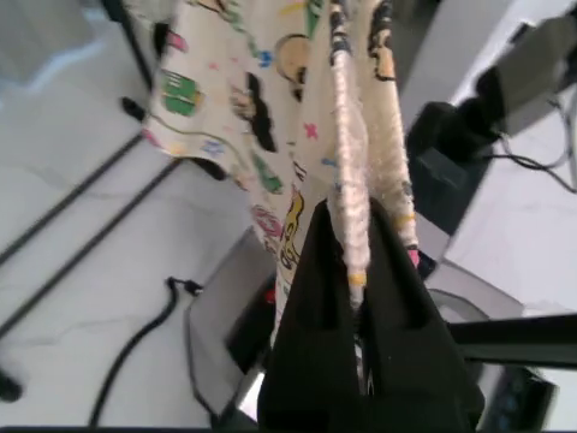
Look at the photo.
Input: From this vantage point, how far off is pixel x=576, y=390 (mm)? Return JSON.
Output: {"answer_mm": 961}
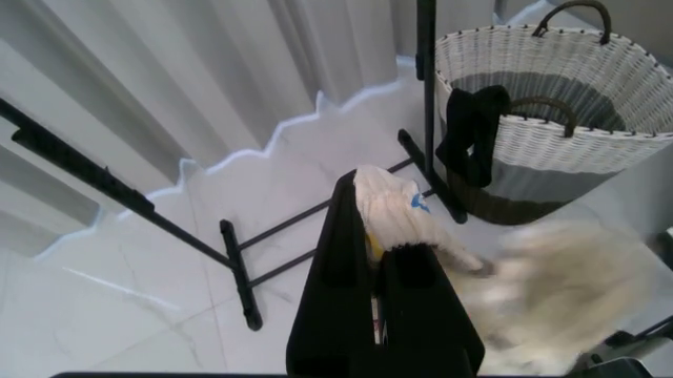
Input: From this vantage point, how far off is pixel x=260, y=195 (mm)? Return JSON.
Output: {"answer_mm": 1280}
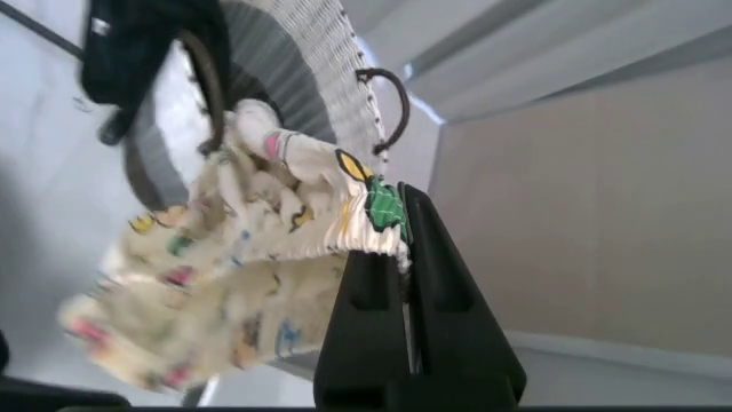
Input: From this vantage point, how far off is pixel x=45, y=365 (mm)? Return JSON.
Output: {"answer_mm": 648}
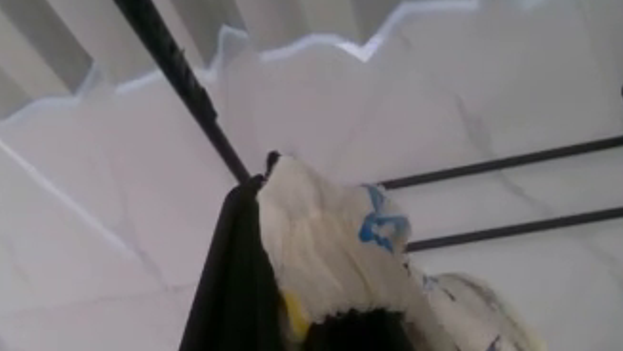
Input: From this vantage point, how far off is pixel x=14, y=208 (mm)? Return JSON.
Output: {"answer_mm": 1463}
